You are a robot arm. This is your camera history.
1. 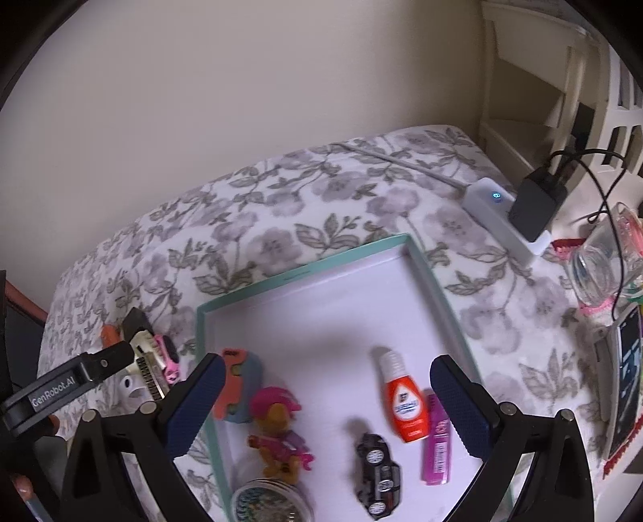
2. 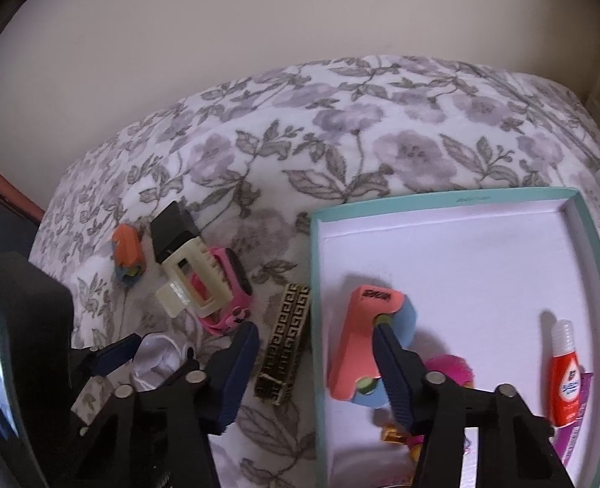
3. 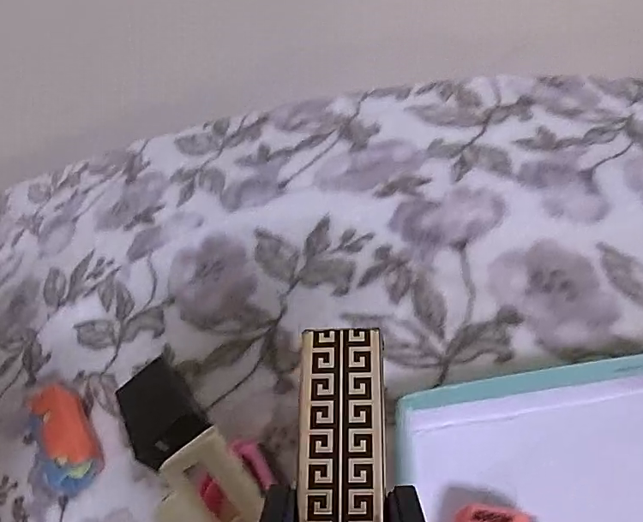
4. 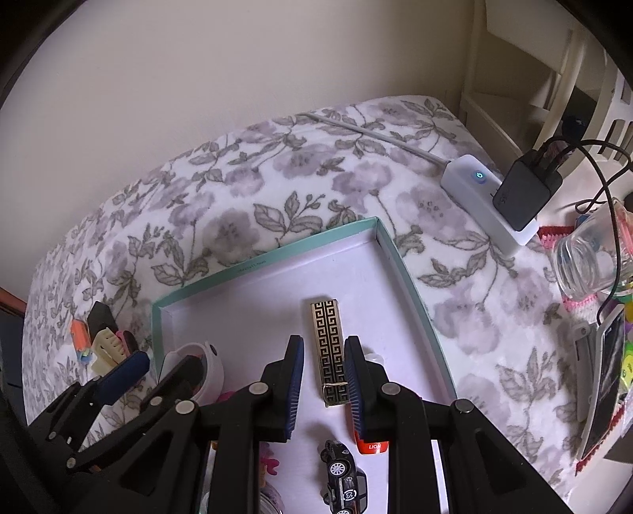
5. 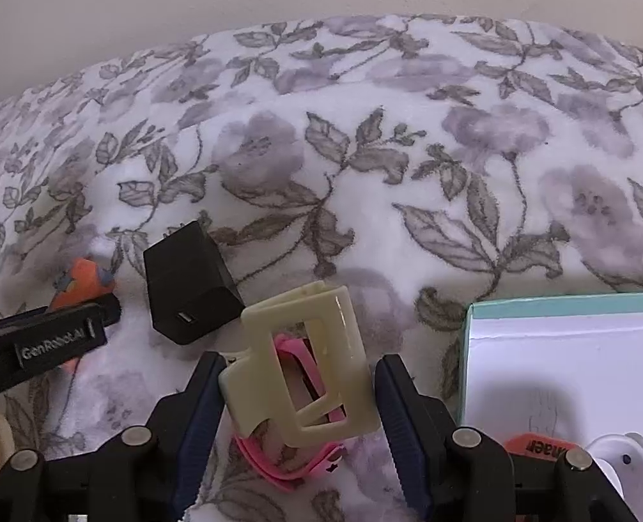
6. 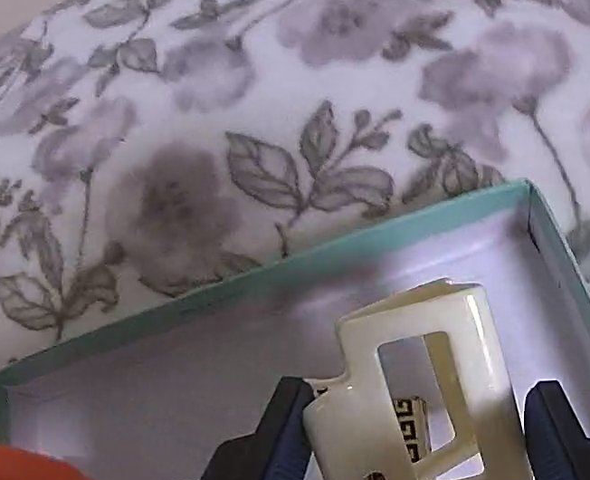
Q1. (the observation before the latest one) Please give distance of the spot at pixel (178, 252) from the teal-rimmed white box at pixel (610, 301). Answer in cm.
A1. A string stretched from the spot at pixel (178, 252) to the teal-rimmed white box at pixel (610, 301) would measure 20.6 cm.

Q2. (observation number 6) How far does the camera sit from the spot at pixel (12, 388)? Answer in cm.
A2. The camera is separated from the spot at pixel (12, 388) by 21.5 cm.

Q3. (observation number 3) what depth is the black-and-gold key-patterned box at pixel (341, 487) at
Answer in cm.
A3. Measured from the camera, the black-and-gold key-patterned box at pixel (341, 487) is 10.8 cm away.

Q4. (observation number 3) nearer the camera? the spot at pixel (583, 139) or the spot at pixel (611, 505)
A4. Of the two, the spot at pixel (583, 139) and the spot at pixel (611, 505), the one nearest the camera is the spot at pixel (611, 505).

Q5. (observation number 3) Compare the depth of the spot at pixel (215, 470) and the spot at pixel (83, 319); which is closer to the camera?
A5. In the comparison between the spot at pixel (215, 470) and the spot at pixel (83, 319), the closer to the camera is the spot at pixel (215, 470).

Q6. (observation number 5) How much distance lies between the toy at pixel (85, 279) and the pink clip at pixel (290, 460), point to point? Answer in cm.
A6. Taking depth into account, the toy at pixel (85, 279) and the pink clip at pixel (290, 460) are 15.9 cm apart.

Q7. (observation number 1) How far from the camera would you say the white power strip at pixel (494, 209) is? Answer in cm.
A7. The range from the camera to the white power strip at pixel (494, 209) is 21.7 cm.

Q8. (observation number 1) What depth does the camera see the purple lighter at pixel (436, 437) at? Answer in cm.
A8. The camera is separated from the purple lighter at pixel (436, 437) by 14.9 cm.

